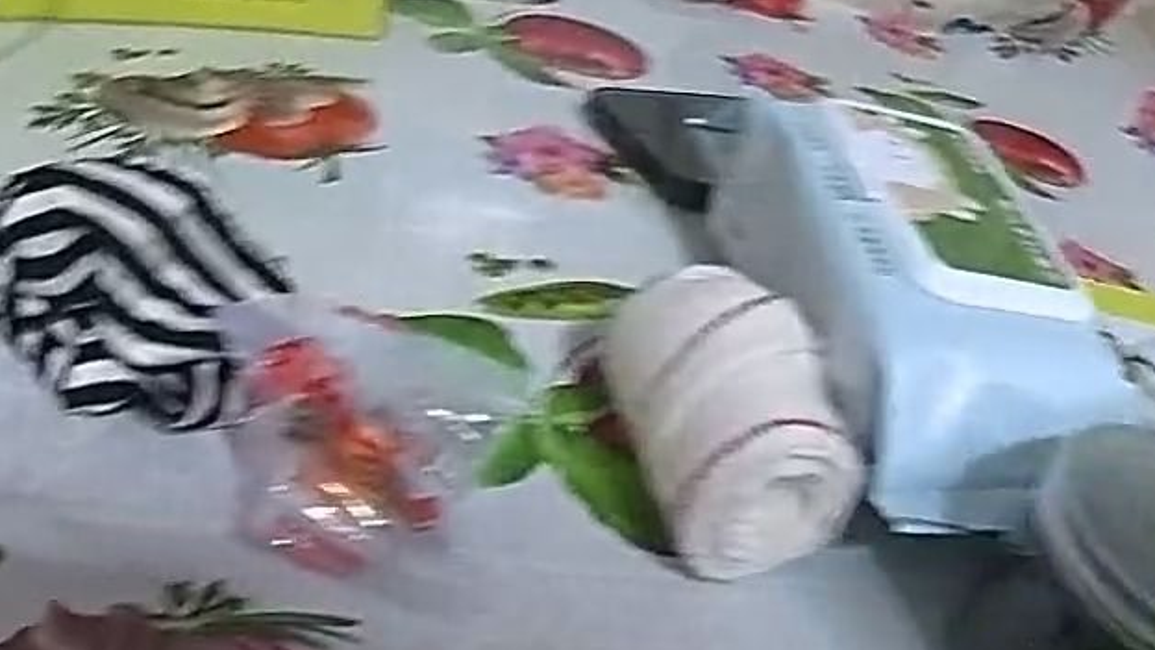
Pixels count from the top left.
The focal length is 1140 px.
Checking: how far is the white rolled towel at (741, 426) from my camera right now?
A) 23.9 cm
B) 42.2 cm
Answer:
A
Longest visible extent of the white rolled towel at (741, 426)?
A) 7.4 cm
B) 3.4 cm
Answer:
A
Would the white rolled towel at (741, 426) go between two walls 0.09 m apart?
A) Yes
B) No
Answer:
A
